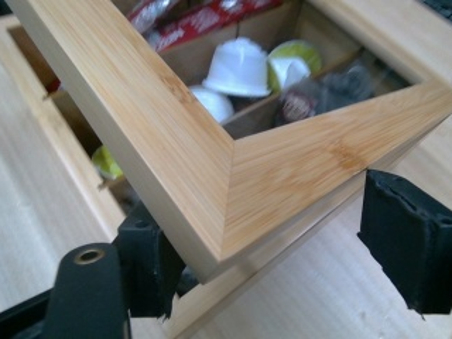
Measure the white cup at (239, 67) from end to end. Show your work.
Real size ≈ 4.0 cm
Edges: (211, 67), (266, 67)
Size in the image = 266 - 211 = 55 px
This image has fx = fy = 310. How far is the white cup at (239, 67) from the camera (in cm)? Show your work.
Depth = focal length * real size / size in the image = 310 * 4.0 / 55 = 22.5 cm
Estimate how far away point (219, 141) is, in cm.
8.7
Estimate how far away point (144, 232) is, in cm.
7.1
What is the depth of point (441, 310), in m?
0.07
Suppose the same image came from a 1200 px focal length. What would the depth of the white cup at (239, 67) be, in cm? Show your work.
Depth = focal length * real size / size in the image = 1200 * 4.0 / 55 = 87.3 cm
